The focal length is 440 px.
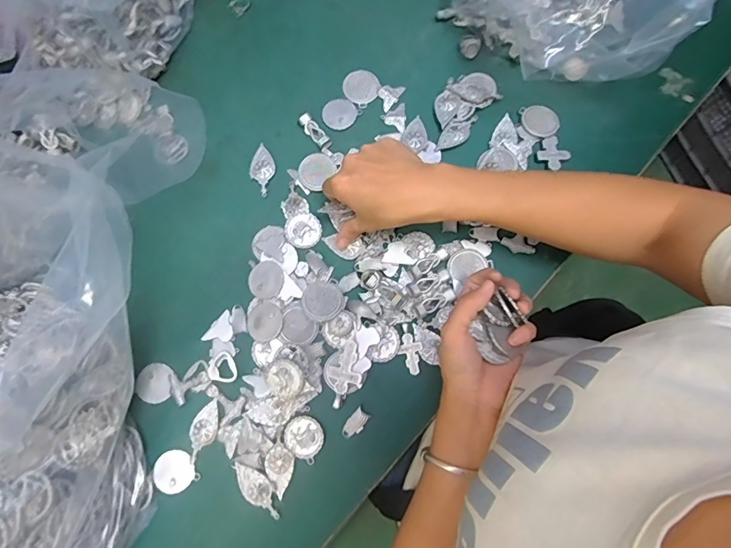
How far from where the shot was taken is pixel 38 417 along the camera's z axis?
34.1 cm

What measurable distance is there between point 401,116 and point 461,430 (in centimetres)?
32.6

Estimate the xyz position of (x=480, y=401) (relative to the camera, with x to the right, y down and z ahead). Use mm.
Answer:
(96, 106, 364)

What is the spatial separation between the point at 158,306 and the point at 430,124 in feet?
1.117

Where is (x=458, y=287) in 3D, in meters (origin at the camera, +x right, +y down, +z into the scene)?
(0.092, 0.013, 0.438)

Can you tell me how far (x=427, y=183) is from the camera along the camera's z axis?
0.351 meters

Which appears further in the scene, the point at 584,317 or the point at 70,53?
the point at 584,317

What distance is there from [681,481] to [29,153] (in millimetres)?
581

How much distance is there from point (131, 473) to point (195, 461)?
2.09 inches

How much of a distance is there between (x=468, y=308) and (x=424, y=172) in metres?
0.117

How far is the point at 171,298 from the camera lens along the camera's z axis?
44.5 cm

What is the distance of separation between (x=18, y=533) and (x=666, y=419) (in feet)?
1.357

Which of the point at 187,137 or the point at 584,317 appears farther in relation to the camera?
the point at 584,317

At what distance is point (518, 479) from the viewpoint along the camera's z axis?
0.243 metres

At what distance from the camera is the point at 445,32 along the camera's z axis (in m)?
0.504

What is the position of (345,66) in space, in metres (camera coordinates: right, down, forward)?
(-0.023, -0.235, 0.498)

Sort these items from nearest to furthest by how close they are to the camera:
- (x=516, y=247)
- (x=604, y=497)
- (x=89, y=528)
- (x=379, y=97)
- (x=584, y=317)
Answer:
(x=604, y=497), (x=89, y=528), (x=516, y=247), (x=379, y=97), (x=584, y=317)

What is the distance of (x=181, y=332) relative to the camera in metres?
0.439

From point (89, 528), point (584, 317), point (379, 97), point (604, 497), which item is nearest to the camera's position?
point (604, 497)

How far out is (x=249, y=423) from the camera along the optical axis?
1.350 ft

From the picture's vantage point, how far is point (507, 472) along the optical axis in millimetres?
250

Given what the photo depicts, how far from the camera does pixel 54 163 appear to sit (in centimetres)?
45.0

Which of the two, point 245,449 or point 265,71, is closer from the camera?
point 245,449
